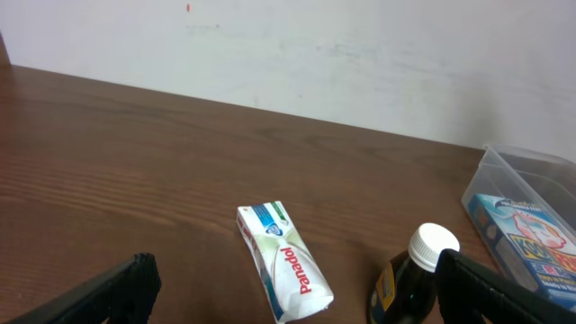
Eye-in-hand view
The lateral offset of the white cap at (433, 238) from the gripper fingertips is 101 millimetres to the right.
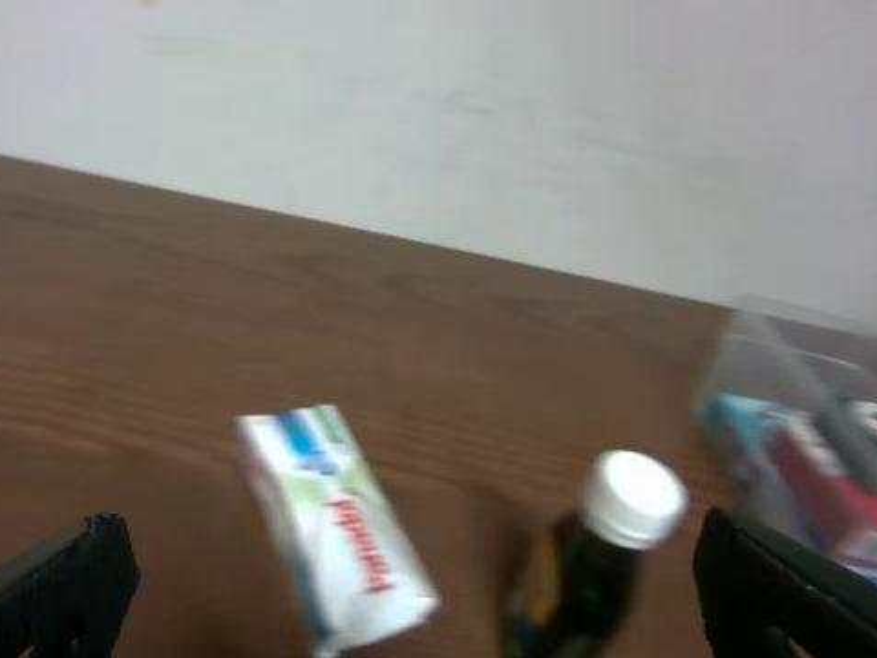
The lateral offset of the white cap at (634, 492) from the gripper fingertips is 83 millimetres to the right.
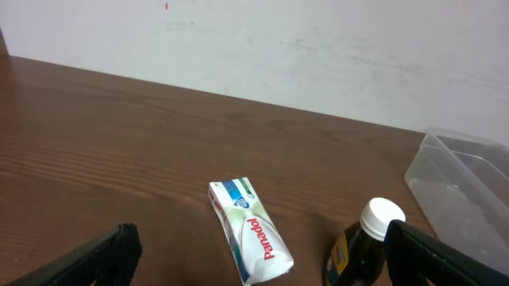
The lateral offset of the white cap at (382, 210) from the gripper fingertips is 102 millimetres to the right.
